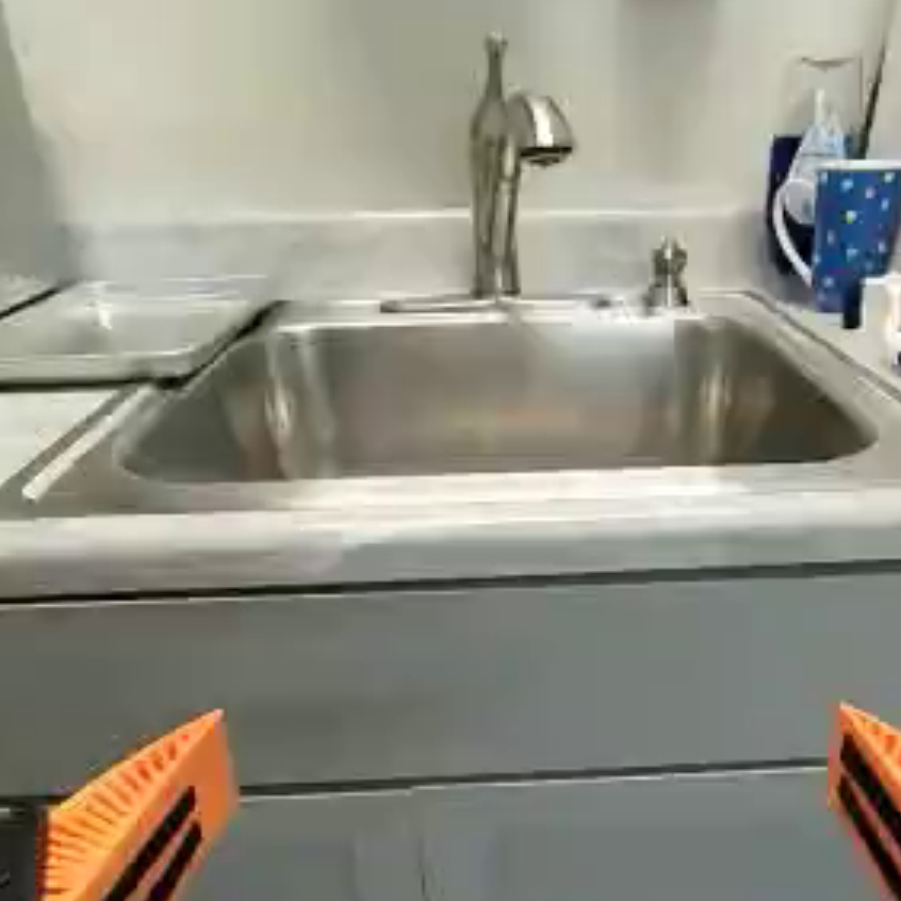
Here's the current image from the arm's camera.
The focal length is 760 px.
Q: If you swept your gaze across the photo from one side edge to the other, which edge, left or right, should you start from to reach the blue dotted cup as late as possible?
A: left
Q: Which direction, as seen by the camera, would carry the blue dotted cup away from the faucet rather than toward it: left or right?
A: right
